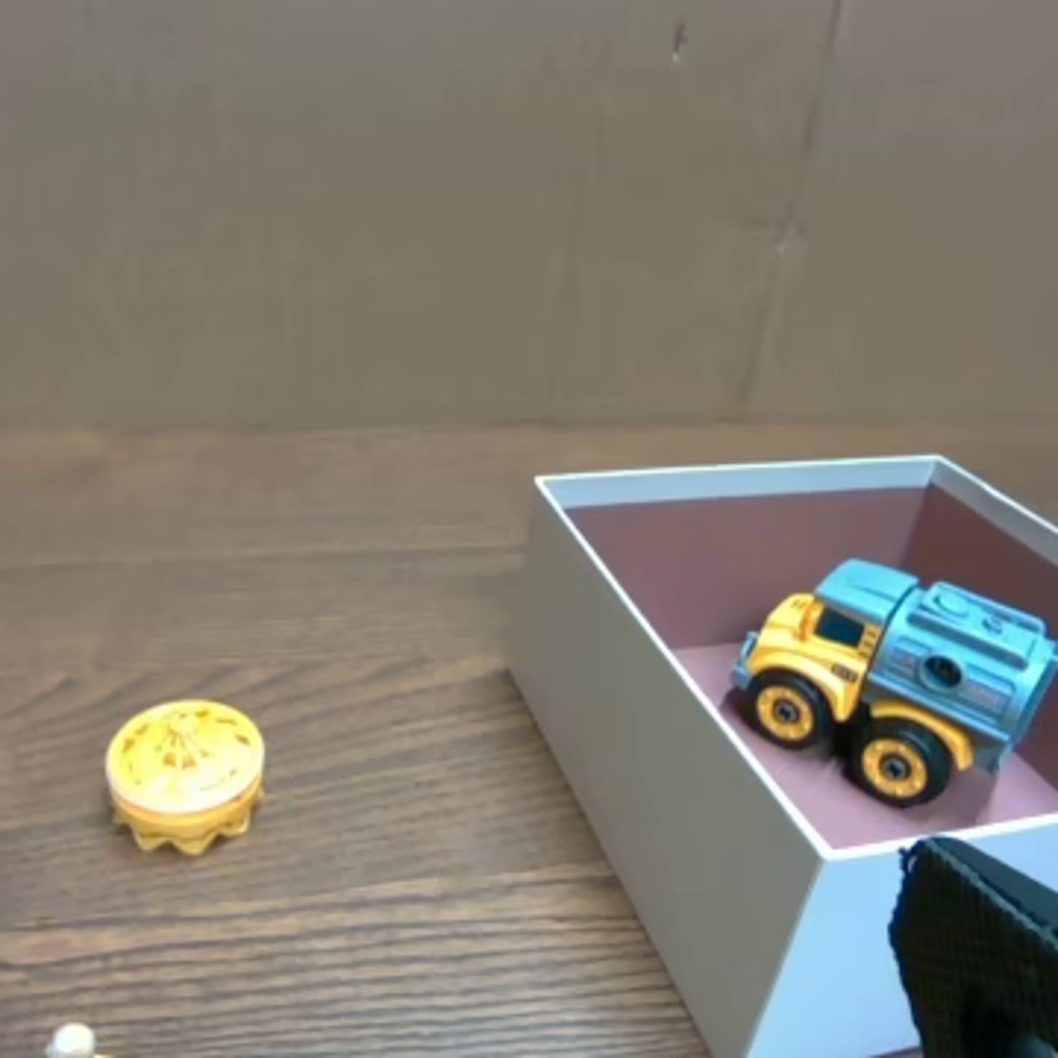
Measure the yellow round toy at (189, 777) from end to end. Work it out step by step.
Actual size ~ 4.9 cm
Endpoints: (107, 777), (260, 777)
Size in pixels = 260 - 107 = 153 px
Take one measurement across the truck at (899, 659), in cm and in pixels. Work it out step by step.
Actual size ~ 7.7 cm
Endpoints: (846, 766), (938, 582)
Size in pixels = sqrt((938 - 846)**2 + (766 - 582)**2) = 206 px
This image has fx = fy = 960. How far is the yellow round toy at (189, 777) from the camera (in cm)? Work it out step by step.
Depth = focal length * actual size / size in pixels = 960 * 4.9 / 153 = 30.7 cm
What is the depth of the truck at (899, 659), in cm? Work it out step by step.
Depth = focal length * actual size / size in pixels = 960 * 7.7 / 206 = 35.9 cm
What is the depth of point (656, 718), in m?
0.280
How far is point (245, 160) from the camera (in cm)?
53.2
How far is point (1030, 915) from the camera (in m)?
0.076
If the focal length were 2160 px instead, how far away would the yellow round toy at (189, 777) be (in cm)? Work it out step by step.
Depth = focal length * actual size / size in pixels = 2160 * 4.9 / 153 = 69.2 cm
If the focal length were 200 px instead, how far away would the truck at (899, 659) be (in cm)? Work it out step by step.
Depth = focal length * actual size / size in pixels = 200 * 7.7 / 206 = 7.5 cm
